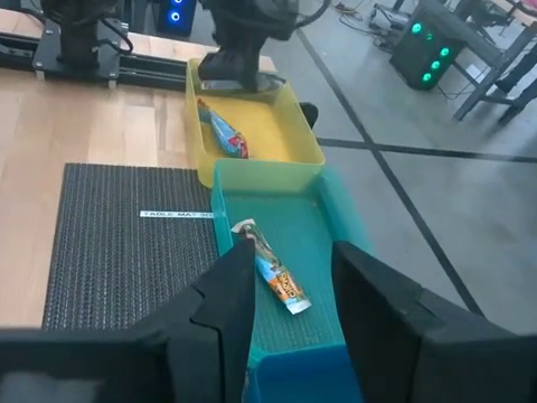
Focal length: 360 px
What is the fingertip distance to the blue bin at (307, 375) in cm? Approximately 32.1 centimeters.
Does the white strip at (162, 214) lie on the left-hand or right-hand side of the gripper? Left.
From the fingertips, how far forward (along the gripper axis) is the white strip at (162, 214) in cm? Approximately 34.0 centimeters.
